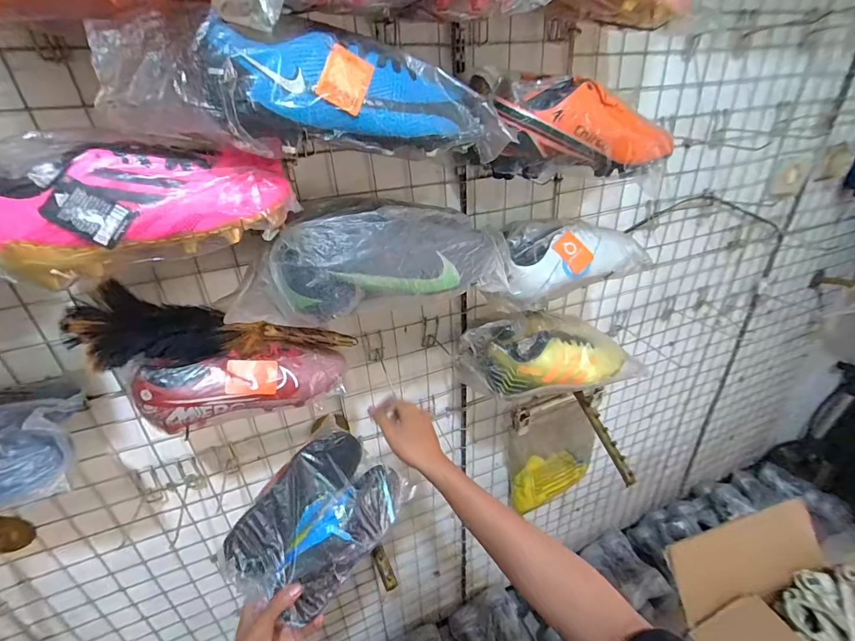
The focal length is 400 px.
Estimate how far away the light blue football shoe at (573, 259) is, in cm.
61.1
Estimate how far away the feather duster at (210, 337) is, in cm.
50.1
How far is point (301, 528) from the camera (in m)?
0.464
